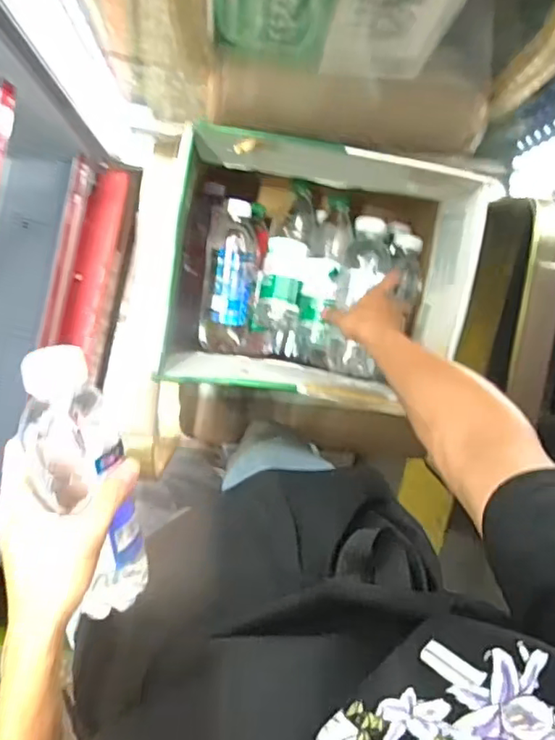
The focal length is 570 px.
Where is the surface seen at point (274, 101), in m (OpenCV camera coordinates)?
(-0.005, -0.448, 0.955)

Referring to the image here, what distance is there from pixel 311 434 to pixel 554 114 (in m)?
0.770

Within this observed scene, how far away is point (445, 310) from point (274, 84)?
1.609 feet

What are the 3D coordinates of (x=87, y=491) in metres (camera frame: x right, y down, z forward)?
(-0.136, 0.087, 0.410)

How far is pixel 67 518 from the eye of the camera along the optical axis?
40.9 centimetres

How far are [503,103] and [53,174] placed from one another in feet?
2.819

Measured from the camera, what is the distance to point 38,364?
393 millimetres

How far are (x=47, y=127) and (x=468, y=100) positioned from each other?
78.8cm

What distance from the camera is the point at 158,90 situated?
146.4 centimetres

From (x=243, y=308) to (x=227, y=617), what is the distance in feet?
1.698

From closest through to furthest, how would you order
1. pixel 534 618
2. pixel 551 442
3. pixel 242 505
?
pixel 534 618 < pixel 242 505 < pixel 551 442

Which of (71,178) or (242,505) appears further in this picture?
(71,178)

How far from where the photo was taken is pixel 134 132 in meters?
1.117

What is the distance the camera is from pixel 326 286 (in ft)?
2.770

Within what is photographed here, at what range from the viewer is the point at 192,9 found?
0.784 meters

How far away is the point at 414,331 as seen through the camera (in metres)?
0.806

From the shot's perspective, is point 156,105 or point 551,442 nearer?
point 551,442

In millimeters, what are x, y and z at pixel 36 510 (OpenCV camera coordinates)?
(-173, 101, 411)

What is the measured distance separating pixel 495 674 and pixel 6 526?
1.092 feet

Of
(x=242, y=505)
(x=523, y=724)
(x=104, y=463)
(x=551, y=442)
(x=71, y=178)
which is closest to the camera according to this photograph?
(x=523, y=724)

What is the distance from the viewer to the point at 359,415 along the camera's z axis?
1035 millimetres

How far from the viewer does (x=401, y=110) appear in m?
1.094
